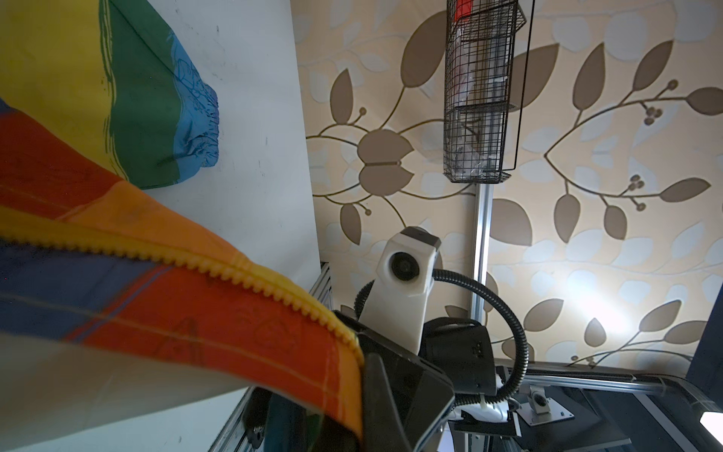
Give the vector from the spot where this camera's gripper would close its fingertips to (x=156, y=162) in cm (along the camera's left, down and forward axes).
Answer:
(18.0, -10.3, 12.8)

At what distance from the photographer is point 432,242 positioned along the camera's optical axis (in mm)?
172

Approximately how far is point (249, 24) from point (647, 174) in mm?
807

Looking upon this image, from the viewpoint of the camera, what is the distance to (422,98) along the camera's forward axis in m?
0.568

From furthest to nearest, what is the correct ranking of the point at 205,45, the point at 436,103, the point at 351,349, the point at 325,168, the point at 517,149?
the point at 325,168
the point at 436,103
the point at 517,149
the point at 205,45
the point at 351,349

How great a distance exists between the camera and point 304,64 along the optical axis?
589 millimetres

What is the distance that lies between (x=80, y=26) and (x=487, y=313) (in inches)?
32.28

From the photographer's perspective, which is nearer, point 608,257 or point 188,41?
point 188,41

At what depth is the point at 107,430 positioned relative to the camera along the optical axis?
0.632 feet

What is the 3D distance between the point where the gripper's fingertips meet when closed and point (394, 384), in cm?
8.0

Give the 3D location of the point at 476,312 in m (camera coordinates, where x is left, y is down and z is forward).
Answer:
(-0.300, 0.210, 0.662)

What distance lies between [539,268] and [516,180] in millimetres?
219

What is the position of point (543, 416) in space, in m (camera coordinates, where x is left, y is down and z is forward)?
(-0.474, 0.463, 0.655)

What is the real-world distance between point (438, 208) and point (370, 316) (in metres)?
0.491

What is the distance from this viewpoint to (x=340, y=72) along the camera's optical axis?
582 mm

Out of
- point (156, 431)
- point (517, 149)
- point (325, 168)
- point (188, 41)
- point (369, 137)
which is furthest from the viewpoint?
point (325, 168)

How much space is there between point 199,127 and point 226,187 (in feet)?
0.260

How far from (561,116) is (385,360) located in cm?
62.0

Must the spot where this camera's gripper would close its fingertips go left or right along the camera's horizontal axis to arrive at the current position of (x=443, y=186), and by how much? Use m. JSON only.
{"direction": "right", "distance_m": 0.200}

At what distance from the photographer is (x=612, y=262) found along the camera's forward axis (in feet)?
1.948

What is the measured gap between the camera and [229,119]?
1.074ft

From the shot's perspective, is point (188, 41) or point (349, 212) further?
point (349, 212)

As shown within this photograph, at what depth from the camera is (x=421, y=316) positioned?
0.574 ft

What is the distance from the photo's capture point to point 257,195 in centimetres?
38.4

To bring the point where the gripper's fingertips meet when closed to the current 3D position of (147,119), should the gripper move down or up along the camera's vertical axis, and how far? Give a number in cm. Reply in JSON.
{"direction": "up", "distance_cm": 13.5}

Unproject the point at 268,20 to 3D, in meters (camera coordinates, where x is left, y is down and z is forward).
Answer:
(0.154, -0.318, 0.416)
